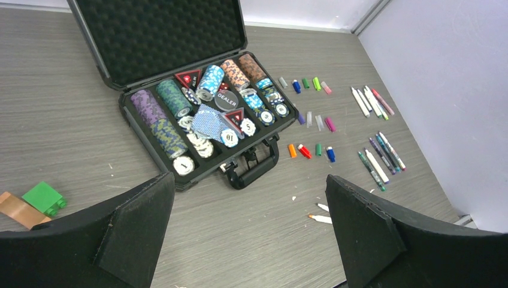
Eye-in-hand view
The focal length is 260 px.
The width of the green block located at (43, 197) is 0.046 m.
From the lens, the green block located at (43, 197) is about 0.377 m away.
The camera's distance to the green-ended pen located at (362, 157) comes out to 0.695 m.
